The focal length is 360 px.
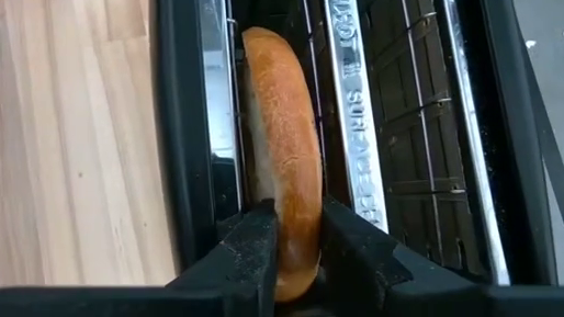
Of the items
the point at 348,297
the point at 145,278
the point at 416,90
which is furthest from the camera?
the point at 145,278

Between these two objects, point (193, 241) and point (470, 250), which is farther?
point (470, 250)

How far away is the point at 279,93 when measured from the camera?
104mm

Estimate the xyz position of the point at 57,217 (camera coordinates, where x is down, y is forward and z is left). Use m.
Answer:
(0.040, 0.232, 0.152)

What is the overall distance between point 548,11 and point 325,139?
1.750 metres

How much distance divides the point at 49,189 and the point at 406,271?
0.247 metres

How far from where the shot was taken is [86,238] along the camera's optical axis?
9.24 inches

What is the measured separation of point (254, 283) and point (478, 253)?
9.2 centimetres

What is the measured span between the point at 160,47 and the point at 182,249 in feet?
0.195

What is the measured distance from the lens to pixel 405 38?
0.464ft

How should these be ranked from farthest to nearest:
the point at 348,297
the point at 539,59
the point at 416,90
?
the point at 539,59 → the point at 416,90 → the point at 348,297

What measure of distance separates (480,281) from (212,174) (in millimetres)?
94

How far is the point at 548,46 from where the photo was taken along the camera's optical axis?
1394 millimetres

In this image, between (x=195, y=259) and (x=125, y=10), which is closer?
(x=195, y=259)

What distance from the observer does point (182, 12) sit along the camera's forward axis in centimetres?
10.7

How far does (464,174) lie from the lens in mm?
124

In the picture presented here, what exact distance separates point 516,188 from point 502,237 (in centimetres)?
1.7

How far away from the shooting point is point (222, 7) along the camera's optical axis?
0.362ft

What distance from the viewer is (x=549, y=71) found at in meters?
1.379

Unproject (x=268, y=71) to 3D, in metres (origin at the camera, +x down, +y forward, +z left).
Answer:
(-0.026, 0.107, 0.004)

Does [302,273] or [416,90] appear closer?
[302,273]

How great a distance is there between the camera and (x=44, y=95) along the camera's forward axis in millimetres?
240

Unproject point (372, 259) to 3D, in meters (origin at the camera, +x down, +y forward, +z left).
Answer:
(0.020, 0.071, -0.018)
